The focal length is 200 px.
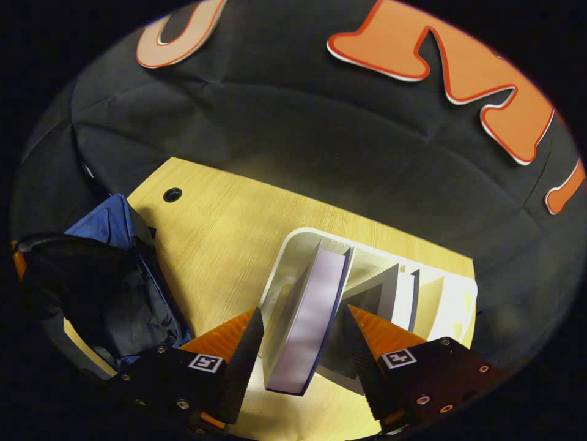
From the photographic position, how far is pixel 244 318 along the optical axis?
12.8cm

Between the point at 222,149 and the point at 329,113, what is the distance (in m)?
0.278

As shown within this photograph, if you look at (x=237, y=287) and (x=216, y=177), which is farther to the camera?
(x=216, y=177)

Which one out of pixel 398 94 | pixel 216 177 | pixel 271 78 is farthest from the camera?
pixel 216 177

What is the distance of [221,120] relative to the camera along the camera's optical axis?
327 mm

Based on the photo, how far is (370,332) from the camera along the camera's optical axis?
100mm

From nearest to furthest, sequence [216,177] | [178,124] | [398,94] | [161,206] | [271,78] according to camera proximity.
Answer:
1. [398,94]
2. [271,78]
3. [178,124]
4. [161,206]
5. [216,177]

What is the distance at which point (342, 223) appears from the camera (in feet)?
1.576

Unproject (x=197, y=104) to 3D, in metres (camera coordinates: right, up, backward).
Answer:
(-0.184, 0.254, -0.284)

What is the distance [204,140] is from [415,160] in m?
0.439

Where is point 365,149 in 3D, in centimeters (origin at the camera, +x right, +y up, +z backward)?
(12.1, 13.5, -29.6)

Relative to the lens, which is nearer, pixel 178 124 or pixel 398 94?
pixel 398 94

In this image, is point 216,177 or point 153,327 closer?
point 153,327

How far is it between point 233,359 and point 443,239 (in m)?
0.603

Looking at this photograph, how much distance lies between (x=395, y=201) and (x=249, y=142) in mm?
345

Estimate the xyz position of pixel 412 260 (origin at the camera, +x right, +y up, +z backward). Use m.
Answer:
(0.317, -0.117, -0.447)

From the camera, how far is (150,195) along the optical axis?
434 millimetres

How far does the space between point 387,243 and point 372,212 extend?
10.0 centimetres

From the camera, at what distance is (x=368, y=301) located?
19.0 cm

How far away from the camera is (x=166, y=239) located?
0.373 meters

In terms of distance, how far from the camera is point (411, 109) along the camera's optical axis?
190mm

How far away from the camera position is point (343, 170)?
368 mm

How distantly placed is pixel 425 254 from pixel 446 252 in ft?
0.360
